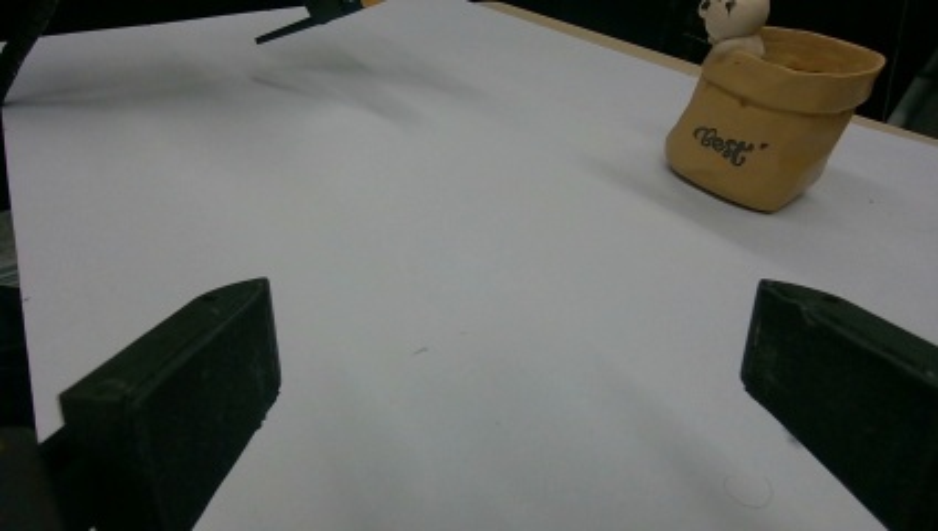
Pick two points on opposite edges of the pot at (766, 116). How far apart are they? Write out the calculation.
Physical size ≈ 10.1 cm
Opposite edges: (714, 195), (794, 29)
Size in pixels = √((794 − 714)² + (195 − 29)²) = 184 px
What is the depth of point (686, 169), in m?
0.282
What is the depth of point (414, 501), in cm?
14.3
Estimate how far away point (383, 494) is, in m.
0.145
